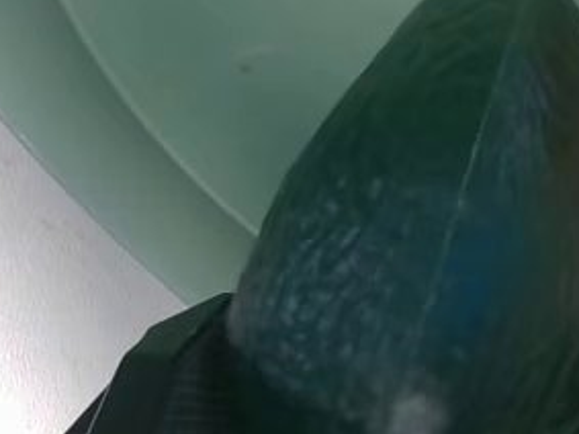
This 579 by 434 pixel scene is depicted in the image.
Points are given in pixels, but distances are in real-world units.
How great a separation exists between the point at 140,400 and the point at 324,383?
0.022 meters

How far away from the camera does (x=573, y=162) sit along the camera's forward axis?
0.101 meters

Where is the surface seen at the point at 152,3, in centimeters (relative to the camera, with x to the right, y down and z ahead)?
(-2.3, -3.7, 14.7)

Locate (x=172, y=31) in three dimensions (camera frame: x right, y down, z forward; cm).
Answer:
(-2.0, -3.2, 14.7)

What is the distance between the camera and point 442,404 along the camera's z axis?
92mm

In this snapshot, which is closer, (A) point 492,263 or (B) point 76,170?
(A) point 492,263

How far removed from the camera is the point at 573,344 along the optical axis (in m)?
0.098

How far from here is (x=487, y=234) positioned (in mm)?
94

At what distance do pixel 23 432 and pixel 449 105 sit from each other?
0.352ft

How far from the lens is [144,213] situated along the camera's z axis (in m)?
0.152

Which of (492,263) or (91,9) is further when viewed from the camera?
(91,9)

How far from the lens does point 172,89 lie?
14.9 cm

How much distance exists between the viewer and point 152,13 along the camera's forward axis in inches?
5.78

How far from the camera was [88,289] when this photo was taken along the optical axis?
155mm

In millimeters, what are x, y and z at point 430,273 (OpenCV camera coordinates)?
(17, 7, 94)

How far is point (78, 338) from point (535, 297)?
0.093 m

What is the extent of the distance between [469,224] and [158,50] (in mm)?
75

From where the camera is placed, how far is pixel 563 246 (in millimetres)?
98
